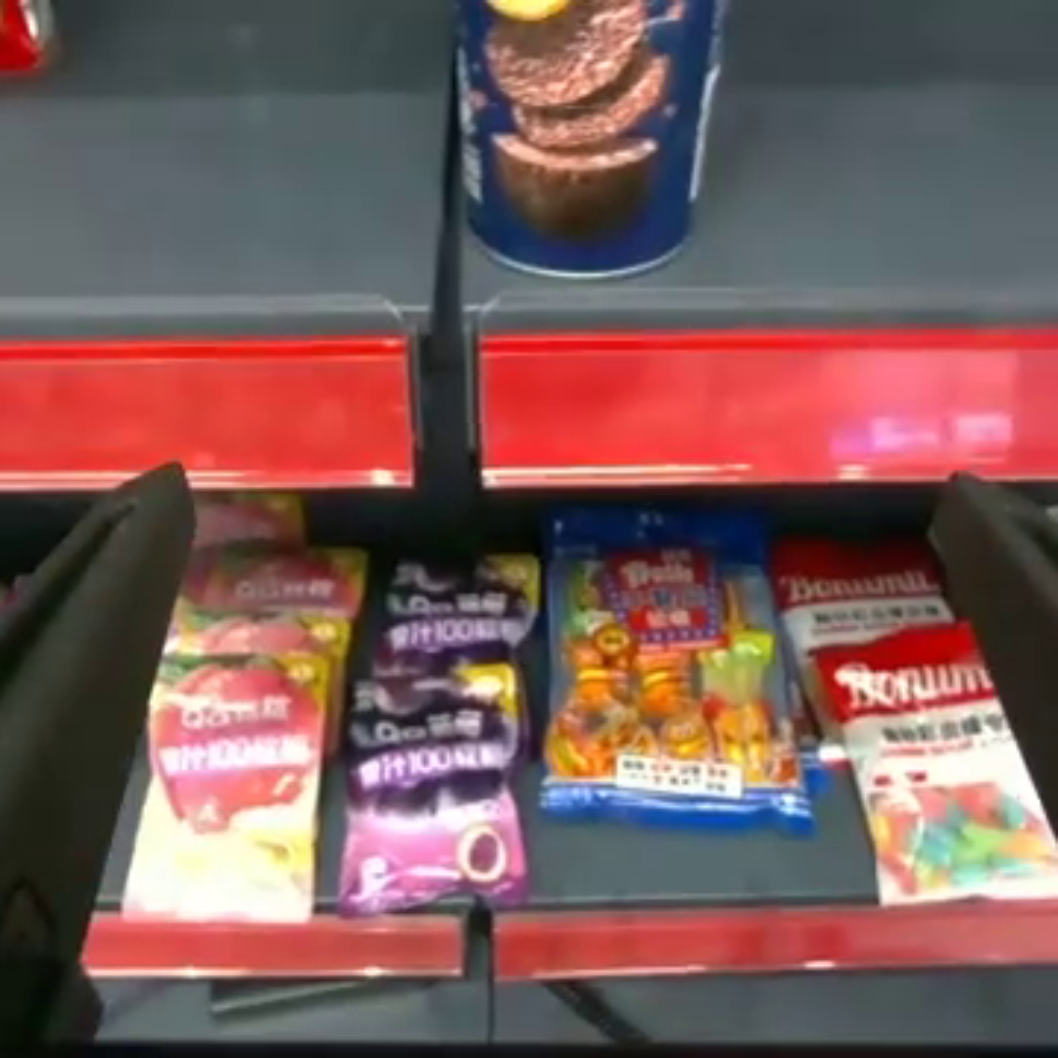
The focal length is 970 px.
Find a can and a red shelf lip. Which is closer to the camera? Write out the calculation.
Can: pixel (589, 72), depth ≈ 21.9 cm
Red shelf lip: pixel (553, 944), depth ≈ 55.8 cm
Compare the depths: 21.9 < 55.8
Answer: can
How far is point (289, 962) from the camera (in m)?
0.569
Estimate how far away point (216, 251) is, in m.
0.271
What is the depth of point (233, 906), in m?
0.557
